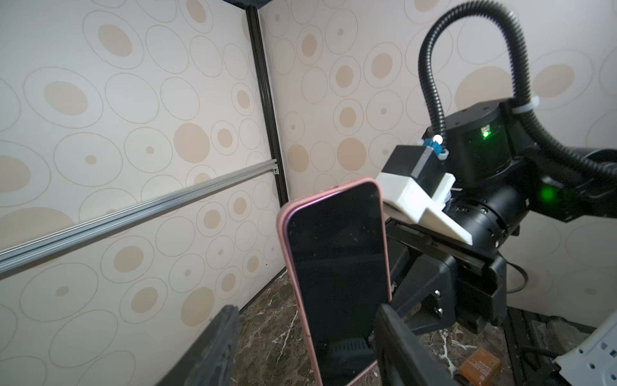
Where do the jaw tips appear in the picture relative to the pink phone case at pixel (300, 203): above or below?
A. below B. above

A. below

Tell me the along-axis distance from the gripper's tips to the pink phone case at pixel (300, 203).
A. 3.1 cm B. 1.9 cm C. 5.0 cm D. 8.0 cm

C. 5.0 cm

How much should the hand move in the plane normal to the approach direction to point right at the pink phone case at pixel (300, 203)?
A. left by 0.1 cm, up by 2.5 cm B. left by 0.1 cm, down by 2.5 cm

A. left by 0.1 cm, up by 2.5 cm

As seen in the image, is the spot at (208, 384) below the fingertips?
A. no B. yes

B. yes

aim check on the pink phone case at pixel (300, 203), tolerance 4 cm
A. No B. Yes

B. Yes

